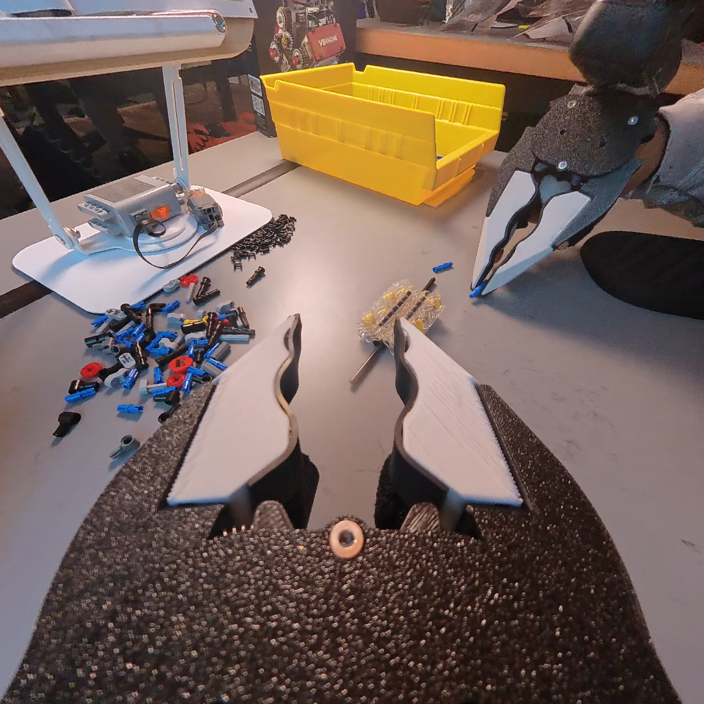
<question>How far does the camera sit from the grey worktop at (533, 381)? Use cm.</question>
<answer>22.6 cm</answer>
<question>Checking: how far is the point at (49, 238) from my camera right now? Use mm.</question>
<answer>314 mm</answer>
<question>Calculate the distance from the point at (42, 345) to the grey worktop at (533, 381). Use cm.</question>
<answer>38.1 cm</answer>
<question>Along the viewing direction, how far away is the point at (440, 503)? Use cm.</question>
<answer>6.6 cm</answer>
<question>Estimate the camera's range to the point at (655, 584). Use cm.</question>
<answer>14.9 cm</answer>
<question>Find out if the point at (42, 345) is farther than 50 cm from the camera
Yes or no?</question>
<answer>No</answer>
